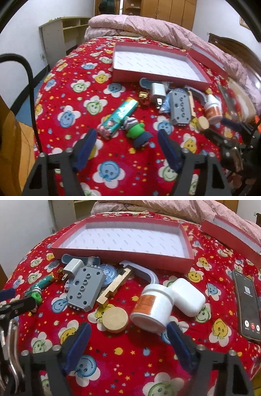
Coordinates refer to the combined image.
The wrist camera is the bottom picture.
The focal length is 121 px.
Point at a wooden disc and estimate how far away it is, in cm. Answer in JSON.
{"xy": [114, 319], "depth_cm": 13.5}
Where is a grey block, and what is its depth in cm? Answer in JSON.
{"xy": [84, 290], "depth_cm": 15.6}
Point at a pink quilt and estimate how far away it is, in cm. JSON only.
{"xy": [168, 205], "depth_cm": 58.5}
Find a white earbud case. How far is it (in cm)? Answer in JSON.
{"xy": [188, 297], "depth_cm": 14.3}
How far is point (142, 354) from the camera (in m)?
0.12
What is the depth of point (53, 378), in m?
0.04
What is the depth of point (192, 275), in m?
0.19
